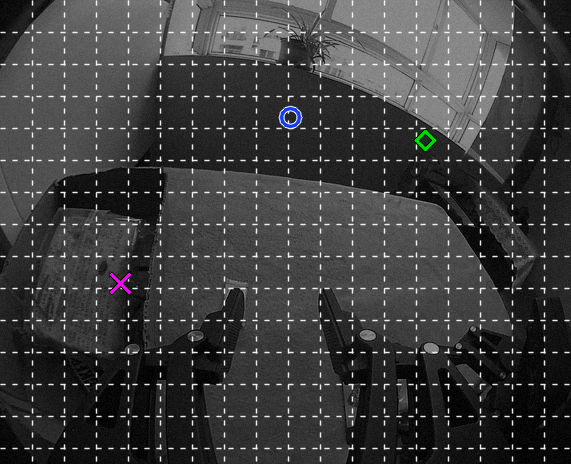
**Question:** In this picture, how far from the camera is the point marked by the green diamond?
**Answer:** About 81.7 cm

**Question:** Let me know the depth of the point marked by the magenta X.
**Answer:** About 12.1 cm

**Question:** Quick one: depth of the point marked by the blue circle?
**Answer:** About 70.3 cm

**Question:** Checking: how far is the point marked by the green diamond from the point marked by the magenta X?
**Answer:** About 117.4 cm

